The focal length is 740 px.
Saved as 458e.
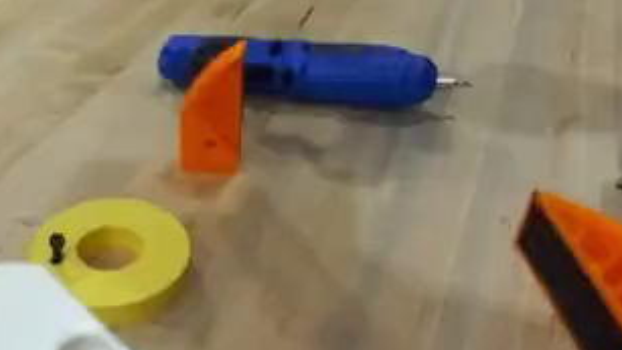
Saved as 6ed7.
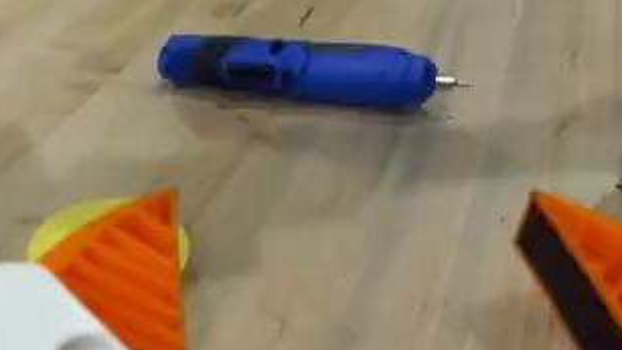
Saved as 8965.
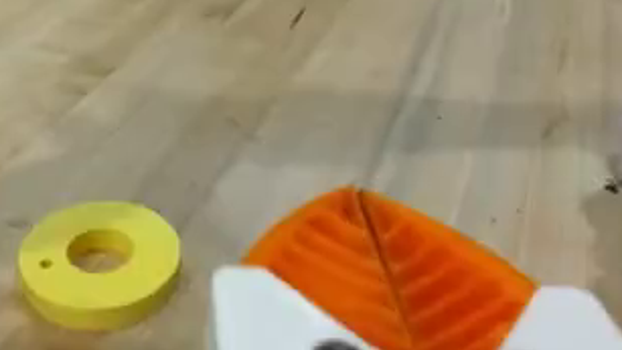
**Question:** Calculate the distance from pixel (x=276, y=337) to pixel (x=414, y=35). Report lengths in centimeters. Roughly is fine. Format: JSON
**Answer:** {"answer_cm": 60}

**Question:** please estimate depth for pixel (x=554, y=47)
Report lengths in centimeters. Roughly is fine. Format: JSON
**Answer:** {"answer_cm": 69}

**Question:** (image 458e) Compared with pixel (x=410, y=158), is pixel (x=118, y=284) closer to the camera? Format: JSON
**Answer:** {"answer": true}

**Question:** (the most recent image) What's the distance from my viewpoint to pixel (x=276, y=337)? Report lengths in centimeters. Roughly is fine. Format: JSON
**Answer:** {"answer_cm": 12}

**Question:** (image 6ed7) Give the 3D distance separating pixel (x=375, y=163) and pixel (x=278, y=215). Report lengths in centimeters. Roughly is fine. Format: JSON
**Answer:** {"answer_cm": 9}

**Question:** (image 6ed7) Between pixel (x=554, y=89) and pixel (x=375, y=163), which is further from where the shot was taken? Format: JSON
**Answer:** {"answer": "pixel (x=554, y=89)"}

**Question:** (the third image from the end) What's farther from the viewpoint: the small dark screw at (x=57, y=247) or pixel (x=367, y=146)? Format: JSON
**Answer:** {"answer": "pixel (x=367, y=146)"}

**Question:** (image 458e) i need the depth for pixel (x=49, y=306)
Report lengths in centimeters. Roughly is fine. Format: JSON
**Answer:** {"answer_cm": 14}

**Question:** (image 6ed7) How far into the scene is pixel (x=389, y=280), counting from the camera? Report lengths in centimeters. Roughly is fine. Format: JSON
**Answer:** {"answer_cm": 42}

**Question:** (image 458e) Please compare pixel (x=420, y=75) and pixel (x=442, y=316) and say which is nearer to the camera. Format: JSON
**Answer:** {"answer": "pixel (x=442, y=316)"}

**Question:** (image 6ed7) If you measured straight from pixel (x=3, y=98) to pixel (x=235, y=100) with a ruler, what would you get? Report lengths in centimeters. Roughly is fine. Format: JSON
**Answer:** {"answer_cm": 18}

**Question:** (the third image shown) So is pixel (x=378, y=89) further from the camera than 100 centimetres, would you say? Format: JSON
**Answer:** {"answer": false}

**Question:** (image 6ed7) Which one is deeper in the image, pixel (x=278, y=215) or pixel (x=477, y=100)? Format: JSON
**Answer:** {"answer": "pixel (x=477, y=100)"}

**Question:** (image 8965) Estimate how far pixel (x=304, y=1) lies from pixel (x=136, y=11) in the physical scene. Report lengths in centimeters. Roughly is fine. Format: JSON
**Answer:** {"answer_cm": 17}

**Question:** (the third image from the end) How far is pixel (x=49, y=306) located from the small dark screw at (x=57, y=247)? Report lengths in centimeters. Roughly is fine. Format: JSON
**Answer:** {"answer_cm": 26}

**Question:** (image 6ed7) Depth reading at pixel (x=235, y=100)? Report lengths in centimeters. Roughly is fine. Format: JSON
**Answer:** {"answer_cm": 57}

